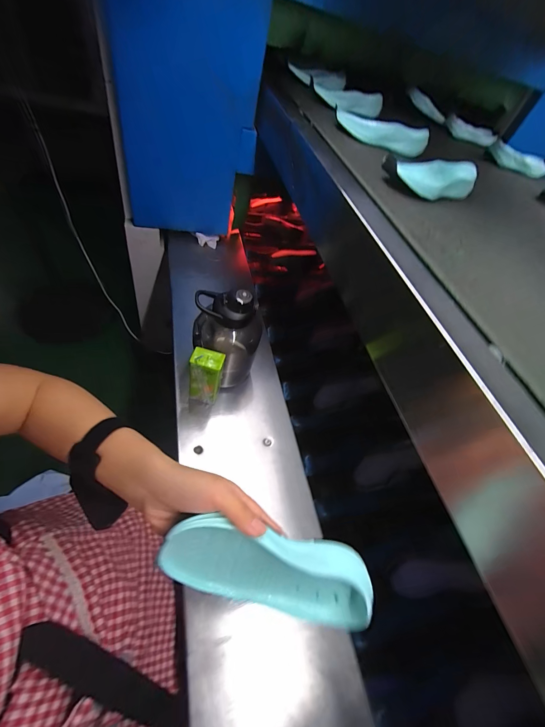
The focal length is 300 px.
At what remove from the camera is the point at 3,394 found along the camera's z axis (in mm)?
279

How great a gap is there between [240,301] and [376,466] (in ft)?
1.52

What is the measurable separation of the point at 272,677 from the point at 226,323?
52.8 centimetres

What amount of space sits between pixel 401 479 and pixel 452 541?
0.436ft

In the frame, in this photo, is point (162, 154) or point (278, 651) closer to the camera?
point (278, 651)

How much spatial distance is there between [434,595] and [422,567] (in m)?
0.04

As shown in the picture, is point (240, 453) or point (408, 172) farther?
point (240, 453)

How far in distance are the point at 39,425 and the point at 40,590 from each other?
0.17 meters

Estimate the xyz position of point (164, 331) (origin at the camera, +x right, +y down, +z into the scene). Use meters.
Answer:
(-0.514, -0.152, 1.415)

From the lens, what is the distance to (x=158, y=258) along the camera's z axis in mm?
1029

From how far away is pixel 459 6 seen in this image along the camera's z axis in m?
0.73

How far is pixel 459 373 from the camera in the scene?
1.644ft

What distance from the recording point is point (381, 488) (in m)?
0.64

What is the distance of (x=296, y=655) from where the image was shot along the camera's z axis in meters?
0.43

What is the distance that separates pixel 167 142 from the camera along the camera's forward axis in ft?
3.08

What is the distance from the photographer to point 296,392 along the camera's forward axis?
2.522 feet

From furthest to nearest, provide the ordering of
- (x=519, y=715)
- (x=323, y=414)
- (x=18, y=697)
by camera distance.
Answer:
1. (x=323, y=414)
2. (x=519, y=715)
3. (x=18, y=697)

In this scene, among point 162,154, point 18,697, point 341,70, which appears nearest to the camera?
point 18,697

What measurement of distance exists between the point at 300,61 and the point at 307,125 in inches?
13.55

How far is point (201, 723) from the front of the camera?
0.37m

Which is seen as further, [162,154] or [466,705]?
[162,154]

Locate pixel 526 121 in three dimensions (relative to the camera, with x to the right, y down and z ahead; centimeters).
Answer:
(76.7, -73.1, 89.9)

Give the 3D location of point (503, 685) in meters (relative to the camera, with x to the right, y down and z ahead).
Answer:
(0.342, 0.478, 0.442)
